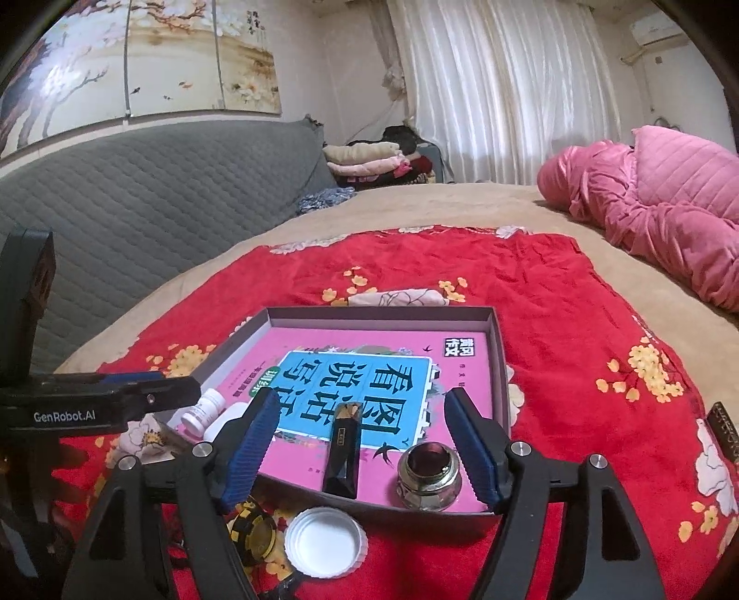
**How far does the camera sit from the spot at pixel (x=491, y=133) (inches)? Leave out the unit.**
80.2

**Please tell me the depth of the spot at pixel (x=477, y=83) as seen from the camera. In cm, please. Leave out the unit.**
179.6

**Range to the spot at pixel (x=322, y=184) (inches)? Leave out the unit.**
64.2

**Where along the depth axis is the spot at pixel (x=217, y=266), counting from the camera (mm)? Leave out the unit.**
759

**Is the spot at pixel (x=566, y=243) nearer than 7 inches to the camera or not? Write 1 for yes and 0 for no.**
0

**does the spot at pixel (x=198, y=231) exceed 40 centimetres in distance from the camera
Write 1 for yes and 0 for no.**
1

